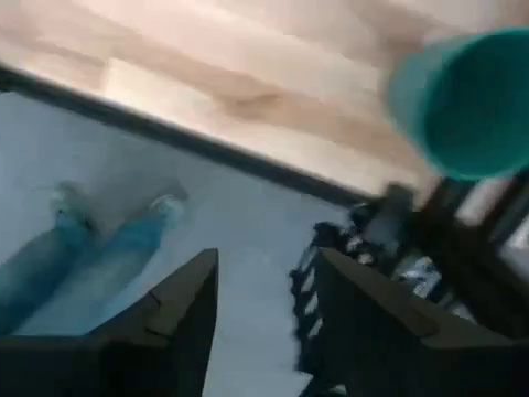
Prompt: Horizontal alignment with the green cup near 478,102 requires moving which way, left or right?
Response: Right

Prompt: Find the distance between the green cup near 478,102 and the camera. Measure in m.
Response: 0.268 m

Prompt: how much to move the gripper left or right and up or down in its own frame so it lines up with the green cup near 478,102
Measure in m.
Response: Right 0.177 m / up 0.032 m

